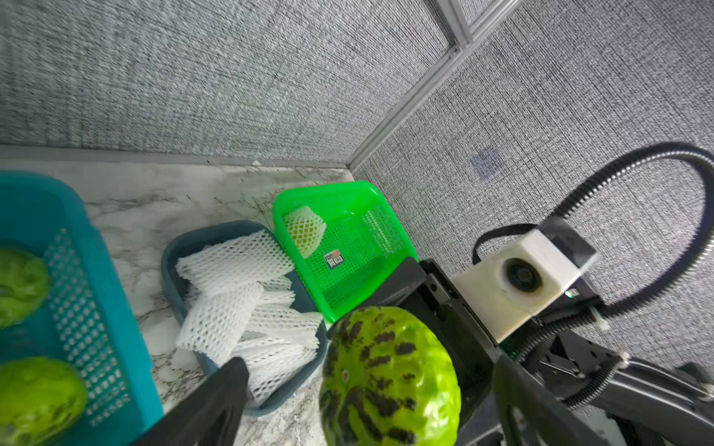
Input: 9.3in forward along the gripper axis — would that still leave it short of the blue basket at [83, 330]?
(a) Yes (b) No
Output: b
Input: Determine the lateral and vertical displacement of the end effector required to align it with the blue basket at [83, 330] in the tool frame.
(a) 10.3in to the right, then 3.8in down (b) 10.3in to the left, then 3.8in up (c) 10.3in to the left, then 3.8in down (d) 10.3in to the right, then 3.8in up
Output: c
